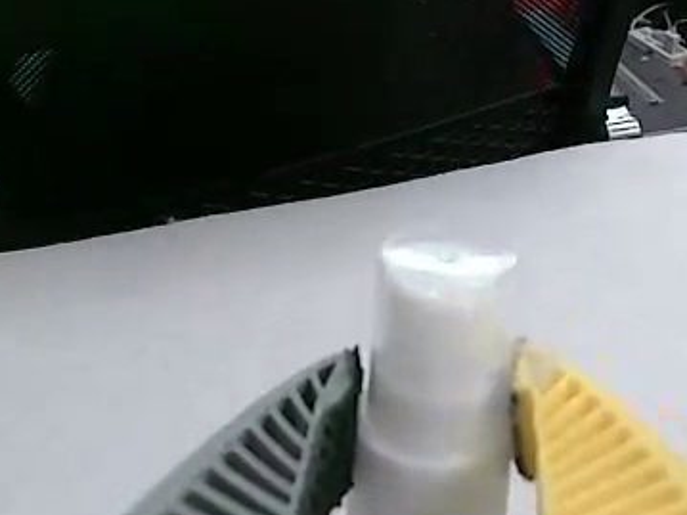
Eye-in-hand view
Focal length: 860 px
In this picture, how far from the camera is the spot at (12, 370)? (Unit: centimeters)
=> 34.8 centimeters.
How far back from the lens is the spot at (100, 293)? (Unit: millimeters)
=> 380 millimeters.
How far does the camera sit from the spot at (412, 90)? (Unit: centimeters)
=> 56.9 centimeters.
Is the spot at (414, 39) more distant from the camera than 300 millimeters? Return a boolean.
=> True
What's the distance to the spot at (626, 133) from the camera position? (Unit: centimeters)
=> 64.3 centimeters.
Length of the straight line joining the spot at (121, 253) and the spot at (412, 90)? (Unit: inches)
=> 9.7 inches.
